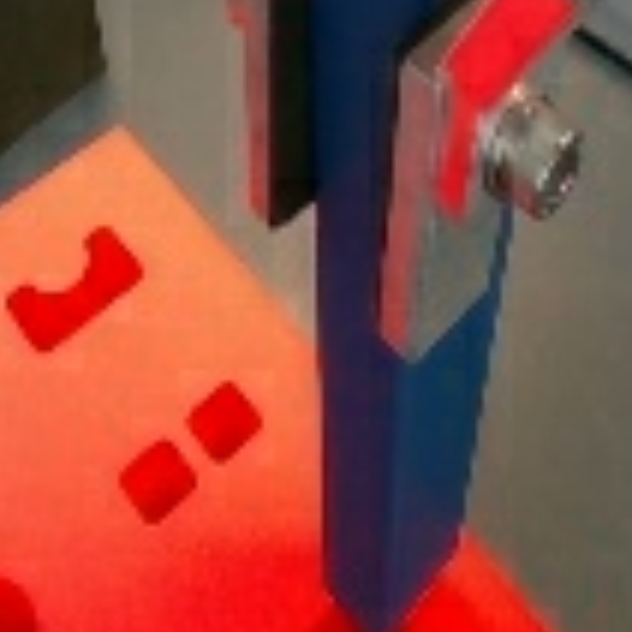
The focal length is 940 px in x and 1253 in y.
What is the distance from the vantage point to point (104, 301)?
0.324 m

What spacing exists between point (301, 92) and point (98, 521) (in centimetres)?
15.7

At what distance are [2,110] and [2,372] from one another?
5.99 inches

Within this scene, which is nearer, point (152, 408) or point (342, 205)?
point (342, 205)

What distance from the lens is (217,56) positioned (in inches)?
18.06

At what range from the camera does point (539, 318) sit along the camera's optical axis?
1.215ft

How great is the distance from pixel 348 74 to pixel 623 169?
30.7 centimetres

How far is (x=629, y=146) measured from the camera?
42.1 cm

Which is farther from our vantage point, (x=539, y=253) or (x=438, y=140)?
(x=539, y=253)

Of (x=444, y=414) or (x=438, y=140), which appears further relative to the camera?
(x=444, y=414)

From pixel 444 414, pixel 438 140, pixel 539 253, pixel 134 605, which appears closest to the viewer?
pixel 438 140

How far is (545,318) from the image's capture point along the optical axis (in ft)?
1.215

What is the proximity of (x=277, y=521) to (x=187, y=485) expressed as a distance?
0.032m

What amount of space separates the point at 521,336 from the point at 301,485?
5.10 inches

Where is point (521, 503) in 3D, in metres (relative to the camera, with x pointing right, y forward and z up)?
(0.073, 0.328, -0.050)

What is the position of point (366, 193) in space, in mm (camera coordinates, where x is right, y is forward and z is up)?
(8, 144, 14)

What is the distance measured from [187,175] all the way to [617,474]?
0.205 metres

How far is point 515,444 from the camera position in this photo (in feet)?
1.117

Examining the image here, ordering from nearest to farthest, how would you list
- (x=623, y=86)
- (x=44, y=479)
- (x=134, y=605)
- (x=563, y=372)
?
1. (x=134, y=605)
2. (x=44, y=479)
3. (x=563, y=372)
4. (x=623, y=86)

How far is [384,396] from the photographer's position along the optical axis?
6.55 inches

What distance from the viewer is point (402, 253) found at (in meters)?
0.133

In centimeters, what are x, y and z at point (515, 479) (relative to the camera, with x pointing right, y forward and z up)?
(7.1, 33.2, -4.4)

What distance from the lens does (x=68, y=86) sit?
0.443 m
